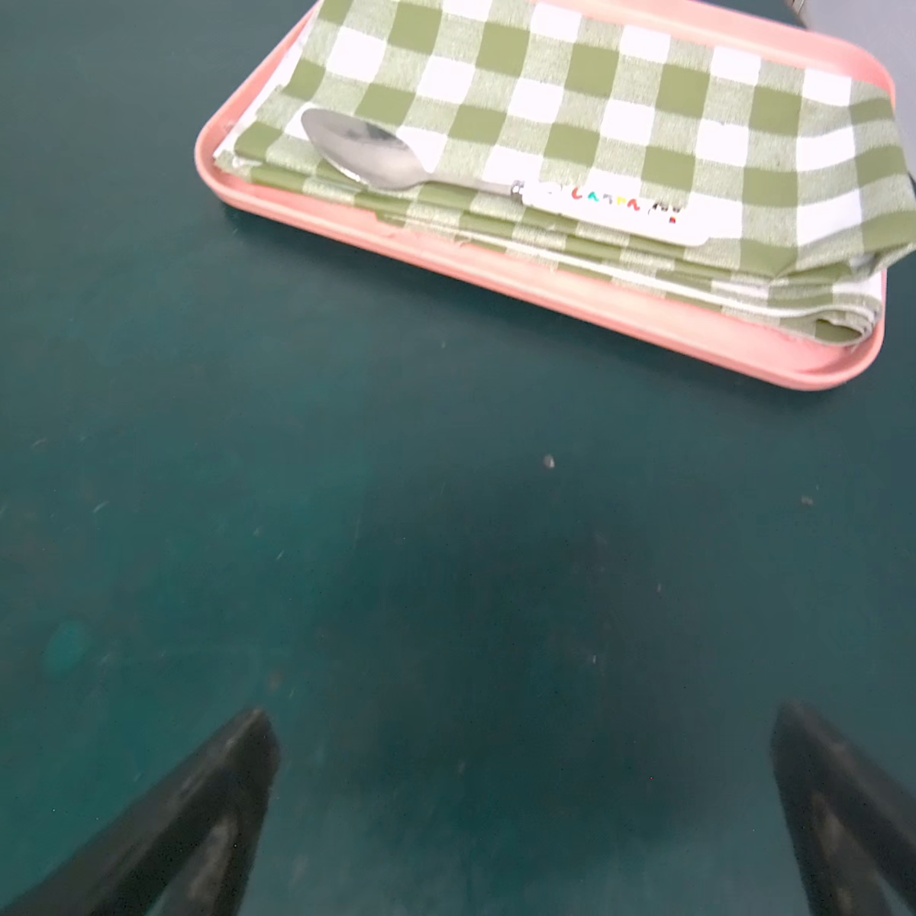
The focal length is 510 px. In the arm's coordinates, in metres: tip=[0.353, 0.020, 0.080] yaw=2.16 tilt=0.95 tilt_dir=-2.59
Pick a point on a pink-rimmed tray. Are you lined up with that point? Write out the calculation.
Pink-rimmed tray: pixel (561, 296)
Where the gripper would land if lowered vertically: (495, 746)
Gap right in the image ~ 0.026 m
Gap up in the image ~ 0.159 m
Image right, in the arm's axes = (cos(yaw), sin(yaw)) = (cos(2.16), sin(2.16)) = (-0.556, 0.831)
Image up, in the arm's axes = (-sin(yaw), cos(yaw)) = (-0.831, -0.556)
Move = gap right * image right + gap up * image up = 0.026 * (-0.556, 0.831) + 0.159 * (-0.831, -0.556) = (-0.147, -0.067) m
Goal = tip + move = (0.353, 0.020) + (-0.147, -0.067) = (0.206, -0.047) m
Distance to move = sqrt((-0.147)**2 + (-0.067)**2) = 0.162 m
Lined up (within 0.02 m)? 0.162 >= 0.02, so no
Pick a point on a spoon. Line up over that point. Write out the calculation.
Spoon: pixel (369, 153)
Where the gripper would land if lowered vertically: (495, 746)
Gap right in the image ~ -0.060 m
Gap up in the image ~ 0.219 m
Image right, in the arm's axes = (cos(yaw), sin(yaw)) = (cos(2.16), sin(2.16)) = (-0.556, 0.831)
Image up, in the arm's axes = (-sin(yaw), cos(yaw)) = (-0.831, -0.556)
Move = gap right * image right + gap up * image up = -0.060 * (-0.556, 0.831) + 0.219 * (-0.831, -0.556) = (-0.149, -0.172) m
Goal = tip + move = (0.353, 0.020) + (-0.149, -0.172) = (0.204, -0.152) m
Distance to move = sqrt((-0.149)**2 + (-0.172)**2) = 0.228 m
Lined up already (within 0.02 m)? 0.228 >= 0.02, so no
